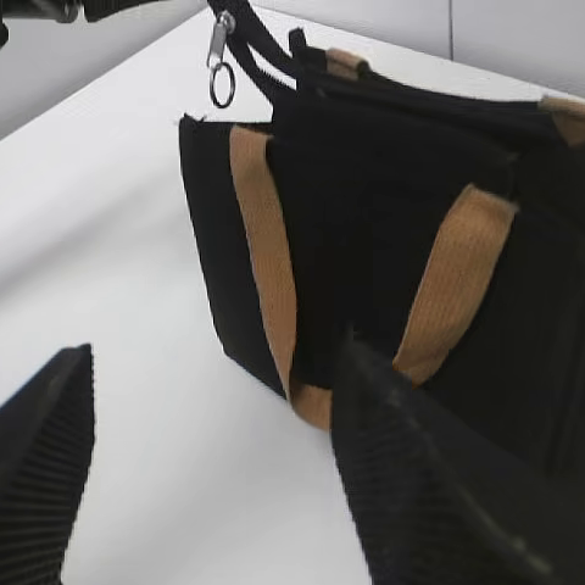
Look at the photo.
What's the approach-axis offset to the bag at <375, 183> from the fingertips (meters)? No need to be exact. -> 0.16 m.
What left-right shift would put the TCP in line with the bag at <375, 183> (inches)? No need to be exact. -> Right 3 in.
